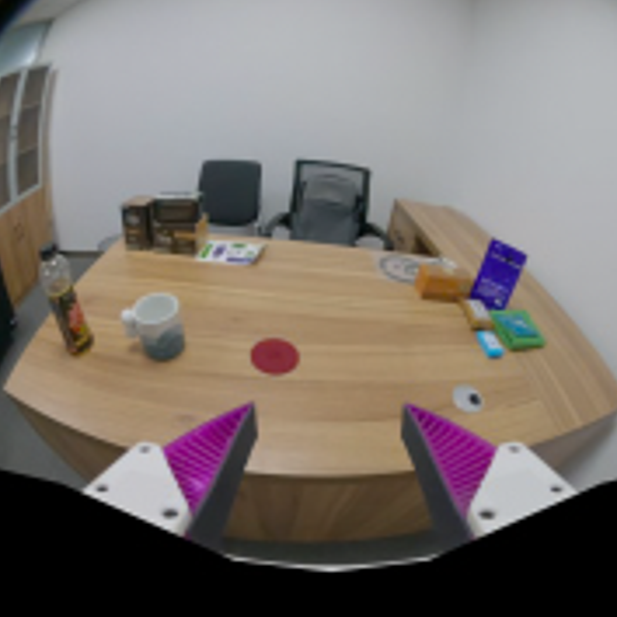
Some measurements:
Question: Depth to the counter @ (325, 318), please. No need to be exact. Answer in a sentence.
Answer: Seen from the camera, the counter @ (325, 318) lies at a depth of 68 cm.

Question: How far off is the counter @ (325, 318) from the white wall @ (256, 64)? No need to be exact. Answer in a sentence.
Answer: The distance from the white wall @ (256, 64) to the counter @ (325, 318) is 169 cm.

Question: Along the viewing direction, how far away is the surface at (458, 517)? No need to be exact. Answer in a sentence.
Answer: The scene depth at the surface at (458, 517) is 6 cm.

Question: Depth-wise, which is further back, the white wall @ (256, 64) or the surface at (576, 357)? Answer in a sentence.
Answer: Ranking the white wall @ (256, 64) and the surface at (576, 357) by depth, the farther comes out as the white wall @ (256, 64).

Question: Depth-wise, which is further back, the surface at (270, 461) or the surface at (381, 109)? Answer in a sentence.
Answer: Between the surface at (270, 461) and the surface at (381, 109), the one lying at greater depth is the surface at (381, 109).

